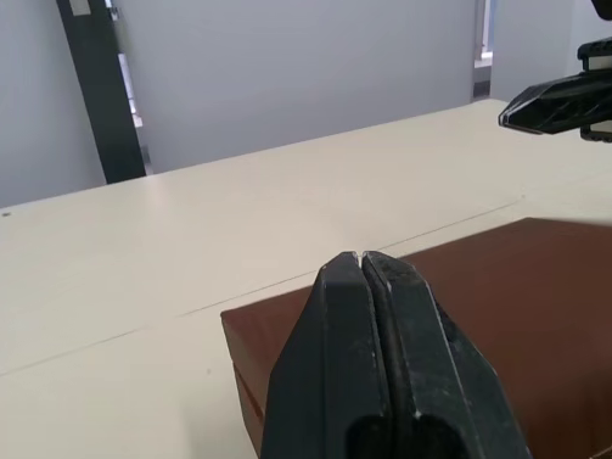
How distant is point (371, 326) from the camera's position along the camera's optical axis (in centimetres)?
6.8

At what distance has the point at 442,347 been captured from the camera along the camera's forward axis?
0.214ft

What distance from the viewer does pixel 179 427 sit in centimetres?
29.1

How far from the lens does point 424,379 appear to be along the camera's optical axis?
61 mm

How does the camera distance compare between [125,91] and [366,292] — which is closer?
[366,292]

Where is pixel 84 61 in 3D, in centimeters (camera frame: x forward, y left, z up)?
(75.2, 34.8, 26.4)

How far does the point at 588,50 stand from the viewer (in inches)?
11.16

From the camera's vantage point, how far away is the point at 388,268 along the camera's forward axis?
0.275 feet

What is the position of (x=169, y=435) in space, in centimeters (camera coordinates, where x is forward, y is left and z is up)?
(28.6, 8.0, -12.1)

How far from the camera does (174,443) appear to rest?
0.280 meters

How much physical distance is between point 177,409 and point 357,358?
273mm

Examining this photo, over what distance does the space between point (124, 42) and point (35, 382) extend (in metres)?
0.635

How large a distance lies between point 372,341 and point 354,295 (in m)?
0.010

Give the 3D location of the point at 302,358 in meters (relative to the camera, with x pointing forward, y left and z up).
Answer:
(0.067, 0.000, -0.018)

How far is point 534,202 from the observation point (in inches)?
20.36

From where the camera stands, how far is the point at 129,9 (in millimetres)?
783

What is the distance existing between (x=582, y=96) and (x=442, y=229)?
0.233 m

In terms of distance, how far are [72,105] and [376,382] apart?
86.5 centimetres

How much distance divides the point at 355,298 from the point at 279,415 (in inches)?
0.83
